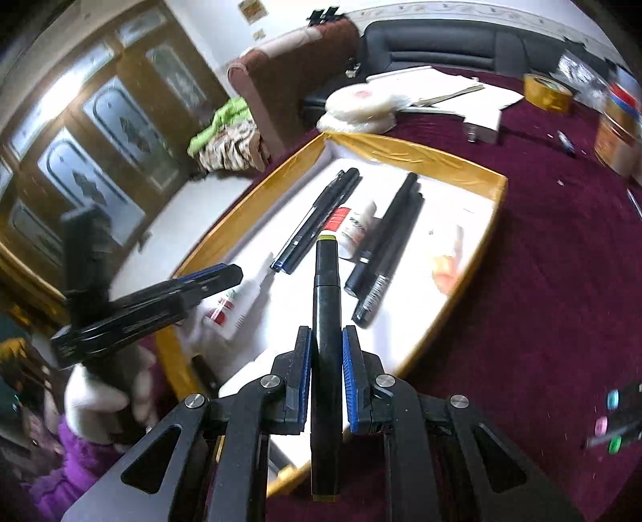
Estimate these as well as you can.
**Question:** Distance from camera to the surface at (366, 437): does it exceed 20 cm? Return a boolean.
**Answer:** False

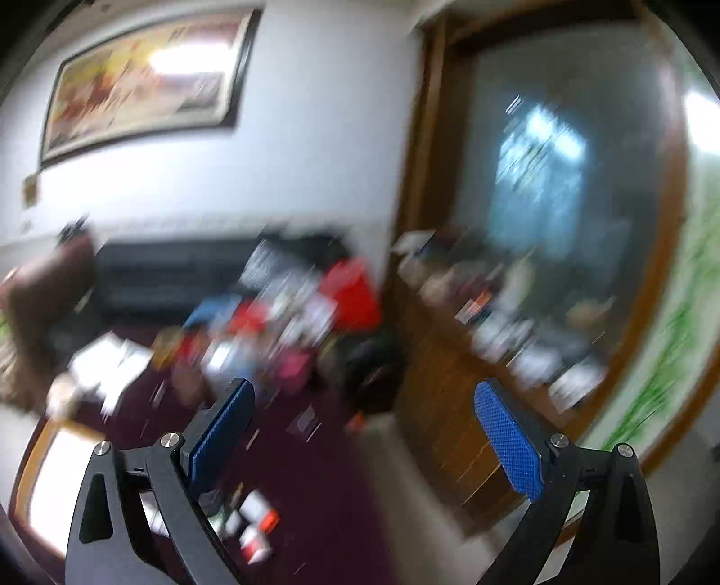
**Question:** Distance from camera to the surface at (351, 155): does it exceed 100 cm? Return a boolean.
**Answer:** True

